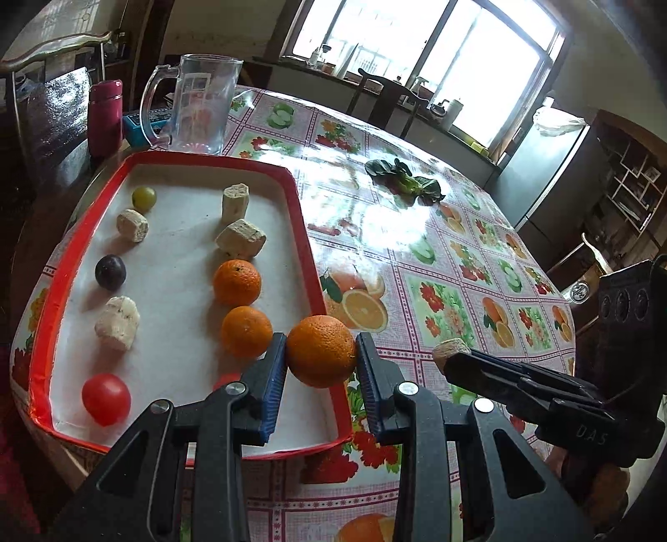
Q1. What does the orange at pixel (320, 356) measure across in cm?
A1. Approx. 3.0 cm

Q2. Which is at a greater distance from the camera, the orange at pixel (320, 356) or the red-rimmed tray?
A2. The red-rimmed tray

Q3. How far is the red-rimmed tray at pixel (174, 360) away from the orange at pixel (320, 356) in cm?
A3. Approx. 10.9 cm

